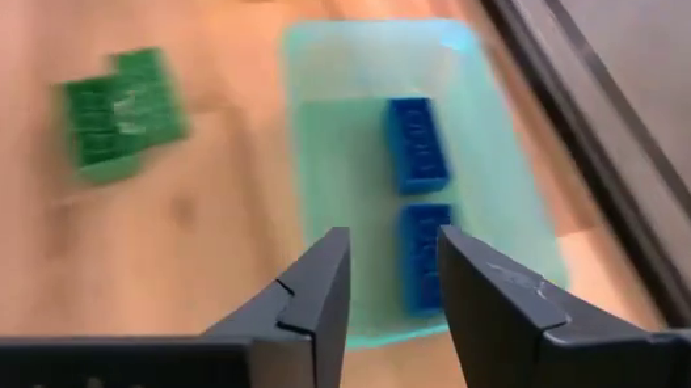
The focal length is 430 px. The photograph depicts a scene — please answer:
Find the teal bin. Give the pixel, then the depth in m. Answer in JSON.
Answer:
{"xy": [338, 140], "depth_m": 0.298}

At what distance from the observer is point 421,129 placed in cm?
28.3

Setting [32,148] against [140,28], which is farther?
[140,28]

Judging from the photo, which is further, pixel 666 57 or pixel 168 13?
pixel 666 57

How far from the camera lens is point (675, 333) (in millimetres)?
39

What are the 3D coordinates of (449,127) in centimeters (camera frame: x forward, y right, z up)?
(29.9, 7.4, 4.7)

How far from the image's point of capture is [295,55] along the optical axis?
255 millimetres

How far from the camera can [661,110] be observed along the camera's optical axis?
5.096 ft

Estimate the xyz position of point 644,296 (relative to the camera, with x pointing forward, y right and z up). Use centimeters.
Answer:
(27.9, 20.1, -6.9)

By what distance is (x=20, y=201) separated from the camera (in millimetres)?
253

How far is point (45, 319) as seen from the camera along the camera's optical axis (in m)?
0.231

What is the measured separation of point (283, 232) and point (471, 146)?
0.139 meters

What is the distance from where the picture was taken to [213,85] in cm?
30.3

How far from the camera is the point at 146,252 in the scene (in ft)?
0.825

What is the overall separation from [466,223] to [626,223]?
11.5cm

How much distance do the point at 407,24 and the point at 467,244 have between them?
0.208 meters

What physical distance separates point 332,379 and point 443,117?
25.1cm
